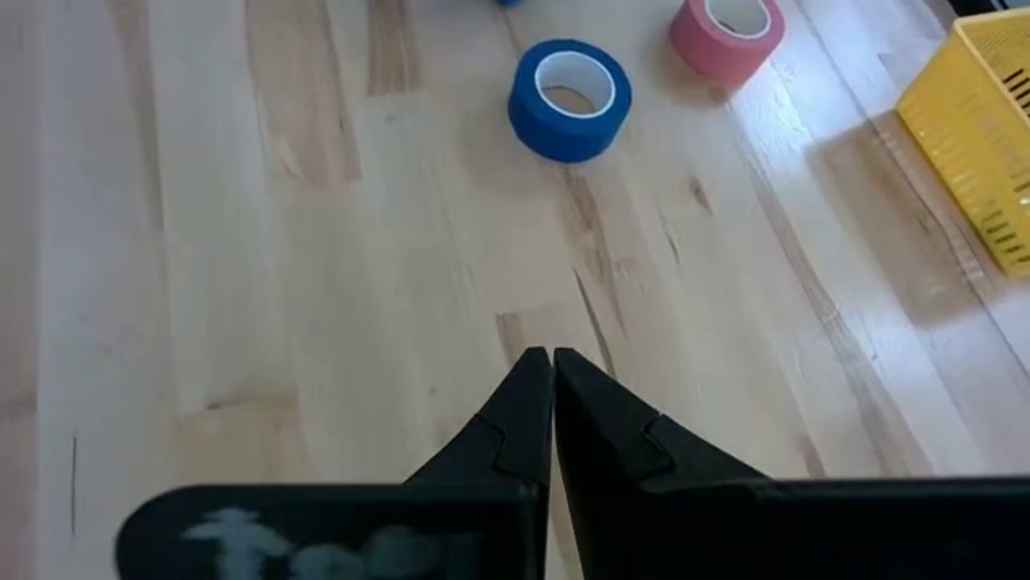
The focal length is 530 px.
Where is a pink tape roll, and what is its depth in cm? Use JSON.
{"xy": [728, 31], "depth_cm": 29.8}
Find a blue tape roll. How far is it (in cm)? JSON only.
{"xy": [570, 137], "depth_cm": 25.9}
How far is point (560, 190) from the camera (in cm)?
26.8
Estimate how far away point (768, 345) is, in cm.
25.8
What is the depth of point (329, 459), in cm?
20.4
